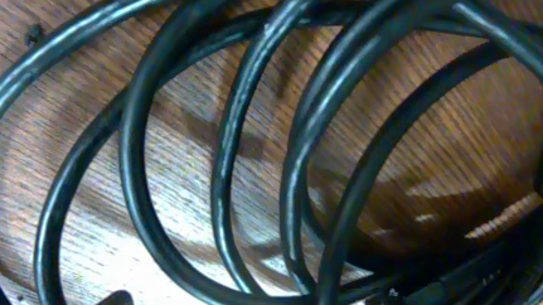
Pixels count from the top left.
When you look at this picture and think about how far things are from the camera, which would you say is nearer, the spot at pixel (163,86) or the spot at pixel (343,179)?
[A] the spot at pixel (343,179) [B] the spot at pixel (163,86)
[B] the spot at pixel (163,86)
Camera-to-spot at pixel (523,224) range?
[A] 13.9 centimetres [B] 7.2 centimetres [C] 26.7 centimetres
[A] 13.9 centimetres
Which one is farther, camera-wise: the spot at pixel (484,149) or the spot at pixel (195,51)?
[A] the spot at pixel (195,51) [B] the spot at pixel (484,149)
[B] the spot at pixel (484,149)
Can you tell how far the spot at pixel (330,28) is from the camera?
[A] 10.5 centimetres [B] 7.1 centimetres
[A] 10.5 centimetres
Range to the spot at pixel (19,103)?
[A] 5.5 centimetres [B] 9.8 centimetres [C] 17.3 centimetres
[B] 9.8 centimetres
